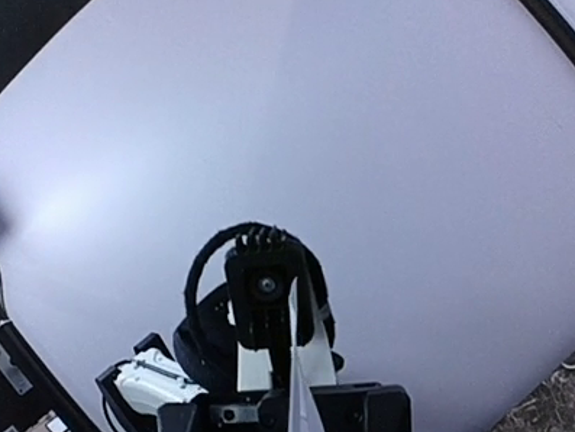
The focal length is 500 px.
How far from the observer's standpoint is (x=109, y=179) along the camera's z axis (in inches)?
28.75

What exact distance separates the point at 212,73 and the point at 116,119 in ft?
0.54

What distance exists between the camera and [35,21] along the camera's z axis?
272.2 cm

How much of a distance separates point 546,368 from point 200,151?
2.091 ft

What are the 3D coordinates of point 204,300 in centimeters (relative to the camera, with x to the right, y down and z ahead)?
(-5.4, 5.5, 31.7)

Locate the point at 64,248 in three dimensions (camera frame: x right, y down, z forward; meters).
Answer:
(-0.351, 0.046, 0.728)

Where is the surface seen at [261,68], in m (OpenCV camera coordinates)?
(-0.039, -0.222, 0.730)

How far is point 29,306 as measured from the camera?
0.73 metres

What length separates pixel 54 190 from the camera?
73.3 cm

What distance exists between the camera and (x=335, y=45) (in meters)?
0.73

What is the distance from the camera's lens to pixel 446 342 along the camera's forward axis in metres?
0.70

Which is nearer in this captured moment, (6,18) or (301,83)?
(301,83)

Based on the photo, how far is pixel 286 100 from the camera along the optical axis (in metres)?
0.73

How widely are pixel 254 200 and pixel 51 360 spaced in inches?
16.52

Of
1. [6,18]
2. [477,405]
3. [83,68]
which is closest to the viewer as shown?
[477,405]

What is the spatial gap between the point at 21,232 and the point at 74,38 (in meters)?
0.33

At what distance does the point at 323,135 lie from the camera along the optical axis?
72.2 centimetres

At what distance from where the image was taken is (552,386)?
0.61 metres

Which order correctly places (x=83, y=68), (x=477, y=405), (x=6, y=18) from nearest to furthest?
(x=477, y=405) < (x=83, y=68) < (x=6, y=18)

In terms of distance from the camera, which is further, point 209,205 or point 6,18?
point 6,18

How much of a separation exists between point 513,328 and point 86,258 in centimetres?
67.0

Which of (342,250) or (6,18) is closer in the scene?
(342,250)

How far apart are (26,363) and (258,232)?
66.6 centimetres
